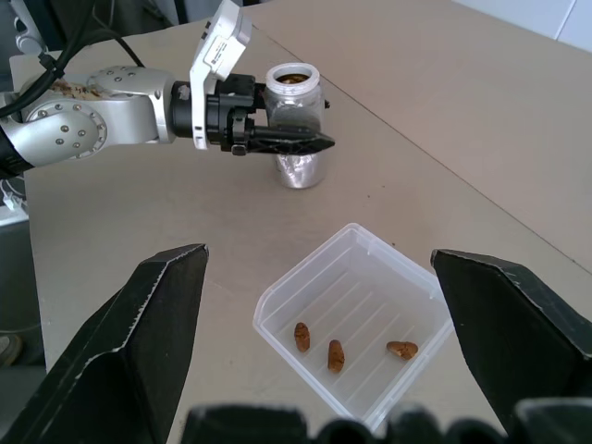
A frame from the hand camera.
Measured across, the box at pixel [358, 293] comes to 10.3 cm.
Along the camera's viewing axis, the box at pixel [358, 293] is 28.7 cm out.
